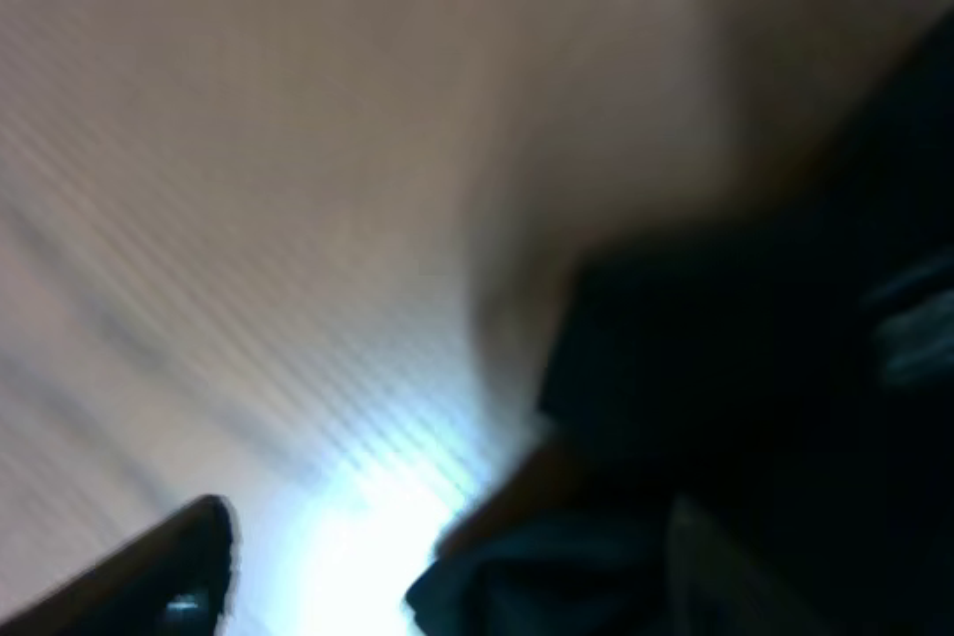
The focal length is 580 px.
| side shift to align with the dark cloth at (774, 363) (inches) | right by 3.9 |
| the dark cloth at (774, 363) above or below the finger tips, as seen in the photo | above |
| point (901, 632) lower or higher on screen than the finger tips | lower |
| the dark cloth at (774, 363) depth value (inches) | 6.6 |
